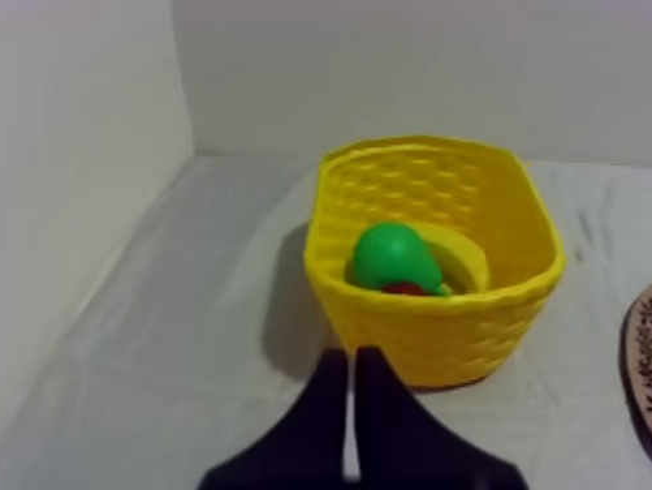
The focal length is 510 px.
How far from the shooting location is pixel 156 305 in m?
0.49

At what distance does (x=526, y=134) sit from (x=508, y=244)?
0.29 metres

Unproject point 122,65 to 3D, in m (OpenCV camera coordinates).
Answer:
(-0.249, -0.218, 0.552)

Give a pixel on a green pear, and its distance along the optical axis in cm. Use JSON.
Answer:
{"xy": [394, 254], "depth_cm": 43.2}

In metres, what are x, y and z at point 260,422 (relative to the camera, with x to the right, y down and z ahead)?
(-0.051, 0.137, 0.372)

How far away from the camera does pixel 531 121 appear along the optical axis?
64.2 centimetres

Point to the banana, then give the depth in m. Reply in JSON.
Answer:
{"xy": [465, 256], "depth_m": 0.463}

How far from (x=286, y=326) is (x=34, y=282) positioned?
0.825 feet

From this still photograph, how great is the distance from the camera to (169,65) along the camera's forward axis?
0.66 meters

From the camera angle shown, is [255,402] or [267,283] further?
[267,283]

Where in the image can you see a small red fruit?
(406, 287)

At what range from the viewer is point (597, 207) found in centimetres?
55.3

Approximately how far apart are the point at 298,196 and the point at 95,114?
0.27 m

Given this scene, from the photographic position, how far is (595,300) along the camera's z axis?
1.427 ft

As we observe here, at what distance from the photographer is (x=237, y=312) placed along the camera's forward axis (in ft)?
1.55

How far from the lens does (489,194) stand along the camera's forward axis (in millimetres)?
479

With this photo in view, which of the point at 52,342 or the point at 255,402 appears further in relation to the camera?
the point at 52,342

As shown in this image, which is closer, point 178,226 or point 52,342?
point 52,342

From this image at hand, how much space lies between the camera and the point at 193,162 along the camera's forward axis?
743mm

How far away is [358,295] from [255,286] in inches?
8.09
